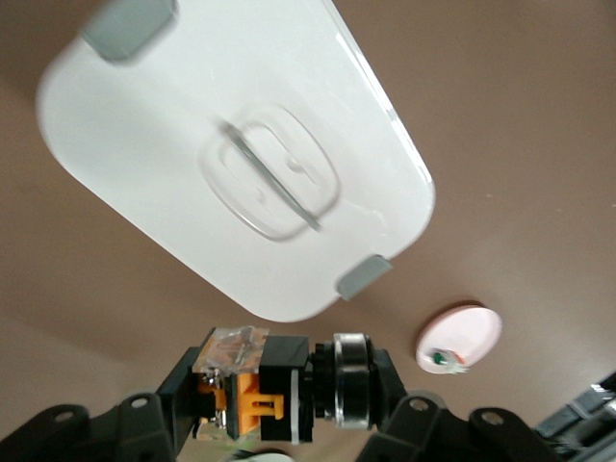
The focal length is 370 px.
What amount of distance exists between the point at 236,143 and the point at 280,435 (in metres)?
0.234

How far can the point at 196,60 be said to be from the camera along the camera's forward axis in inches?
10.45

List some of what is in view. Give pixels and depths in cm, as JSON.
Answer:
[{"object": "switch", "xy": [279, 385], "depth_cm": 12.5}]

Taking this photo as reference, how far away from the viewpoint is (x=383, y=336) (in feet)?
2.305

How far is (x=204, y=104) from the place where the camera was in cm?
28.3

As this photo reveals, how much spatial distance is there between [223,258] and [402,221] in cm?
18.3

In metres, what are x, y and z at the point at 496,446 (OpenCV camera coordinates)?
(0.046, 0.053, 0.093)

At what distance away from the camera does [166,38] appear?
0.253m

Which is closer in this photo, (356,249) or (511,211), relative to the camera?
(356,249)

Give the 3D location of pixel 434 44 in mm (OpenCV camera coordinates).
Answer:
(151, -233, 453)

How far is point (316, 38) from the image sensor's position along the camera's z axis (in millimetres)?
277

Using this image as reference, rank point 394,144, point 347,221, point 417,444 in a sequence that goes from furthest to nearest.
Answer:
point 347,221, point 394,144, point 417,444

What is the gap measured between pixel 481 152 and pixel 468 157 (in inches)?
0.86

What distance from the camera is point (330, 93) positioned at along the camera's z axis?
0.301 meters

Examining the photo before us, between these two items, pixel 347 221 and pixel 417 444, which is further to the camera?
pixel 347 221

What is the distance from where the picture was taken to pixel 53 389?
22.79 inches

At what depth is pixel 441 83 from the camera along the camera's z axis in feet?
1.574

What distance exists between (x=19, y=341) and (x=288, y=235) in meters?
0.446
